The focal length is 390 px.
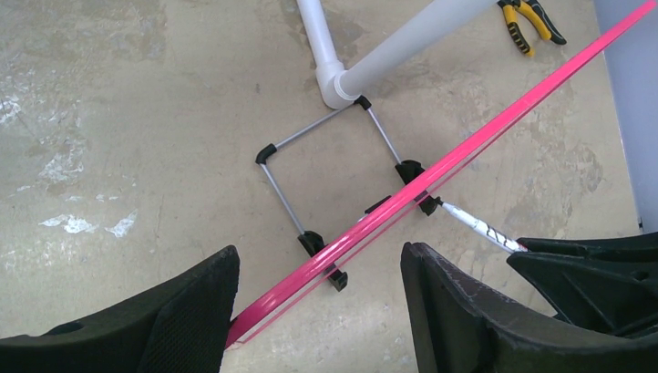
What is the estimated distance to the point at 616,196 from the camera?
2.119ft

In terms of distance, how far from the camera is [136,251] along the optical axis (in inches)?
14.68

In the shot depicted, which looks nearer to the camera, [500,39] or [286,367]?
[286,367]

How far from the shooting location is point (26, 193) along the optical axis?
347 mm

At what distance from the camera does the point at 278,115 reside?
43.6cm

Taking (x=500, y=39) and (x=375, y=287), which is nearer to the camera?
(x=375, y=287)

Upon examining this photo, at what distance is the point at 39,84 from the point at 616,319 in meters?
0.497

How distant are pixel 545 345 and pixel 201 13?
44.6cm

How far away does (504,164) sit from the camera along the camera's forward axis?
0.553 meters

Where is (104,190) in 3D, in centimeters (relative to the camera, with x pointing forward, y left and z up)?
(36.8, 20.6, -0.3)

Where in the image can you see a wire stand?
(267, 154)

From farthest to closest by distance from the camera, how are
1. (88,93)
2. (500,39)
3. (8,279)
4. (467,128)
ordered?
1. (500,39)
2. (467,128)
3. (88,93)
4. (8,279)

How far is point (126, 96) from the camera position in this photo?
1.253 feet

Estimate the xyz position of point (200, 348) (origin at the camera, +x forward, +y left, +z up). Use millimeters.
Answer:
(106, 34, -43)

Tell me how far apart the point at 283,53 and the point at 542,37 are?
42.9 cm

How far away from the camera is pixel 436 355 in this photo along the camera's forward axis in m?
0.113

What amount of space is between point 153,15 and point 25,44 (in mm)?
111

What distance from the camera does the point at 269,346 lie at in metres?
0.409
